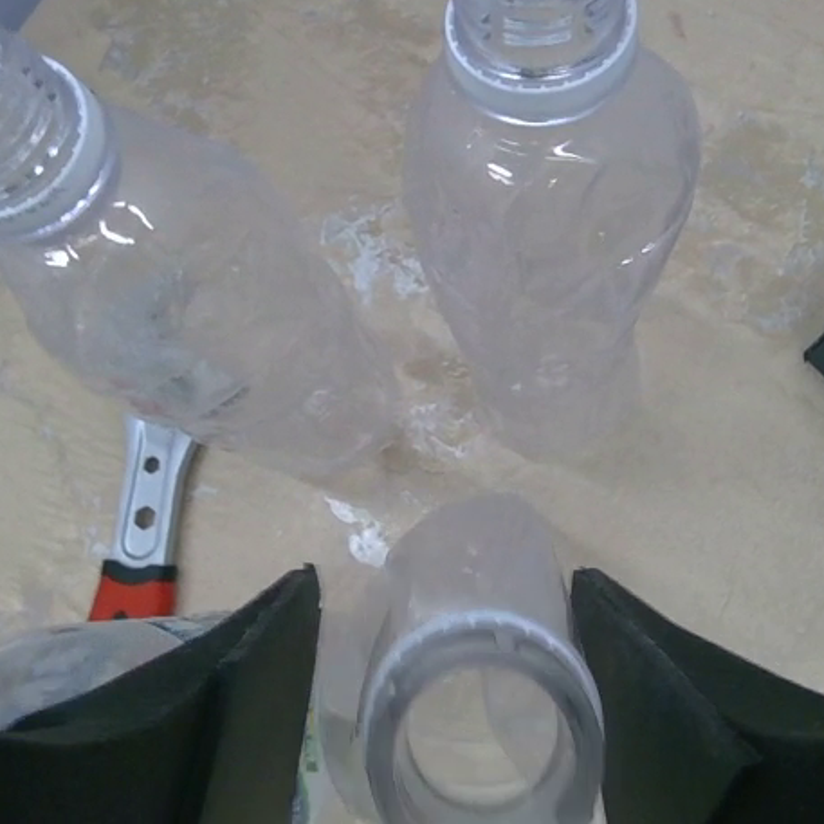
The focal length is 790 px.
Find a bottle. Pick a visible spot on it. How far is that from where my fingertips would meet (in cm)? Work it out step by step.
Where the fingertips would meet: pixel (445, 594), depth ≈ 14.6 cm
Bottle: pixel (552, 130), depth ≈ 13.0 cm
Forward = object depth - fingertip depth = 13.0 - 14.6 = -1.6 cm
Right of the fingertips ≈ 1.8 cm
Down from the fingertips ≈ -8.1 cm
Straight-line distance = √(forward² + right² + down²) = √((-1.6)² + 1.8² + (-8.1)²) = 8.5 cm
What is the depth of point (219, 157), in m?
0.170
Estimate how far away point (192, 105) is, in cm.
35.9
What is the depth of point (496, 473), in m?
0.304
